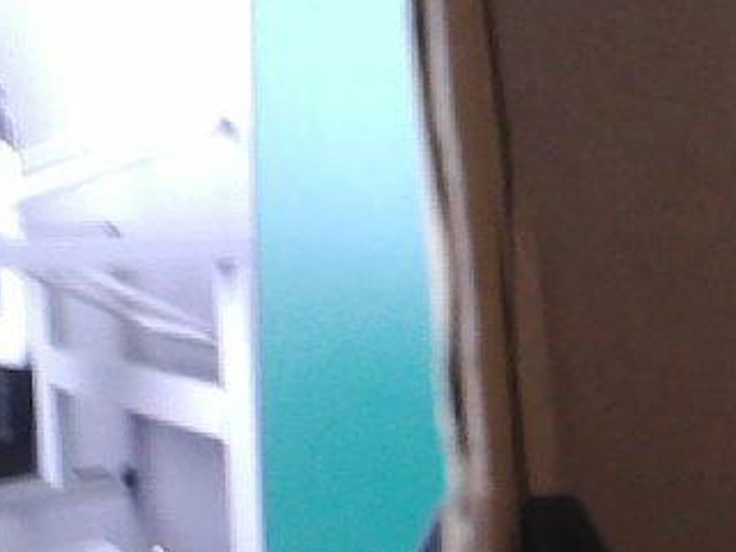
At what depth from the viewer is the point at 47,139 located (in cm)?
326.1

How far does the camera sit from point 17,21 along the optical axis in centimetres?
338.5

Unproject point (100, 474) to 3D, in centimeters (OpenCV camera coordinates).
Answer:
(-67.8, 51.1, 301.8)

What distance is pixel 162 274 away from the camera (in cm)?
269.8

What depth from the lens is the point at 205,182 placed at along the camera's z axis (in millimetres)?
2562

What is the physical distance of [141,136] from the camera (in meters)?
2.793

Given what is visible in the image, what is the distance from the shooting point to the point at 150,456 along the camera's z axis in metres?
2.777

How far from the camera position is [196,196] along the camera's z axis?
2.602 meters

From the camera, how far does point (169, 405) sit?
2.678m

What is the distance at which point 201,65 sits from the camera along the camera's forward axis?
2.575 m
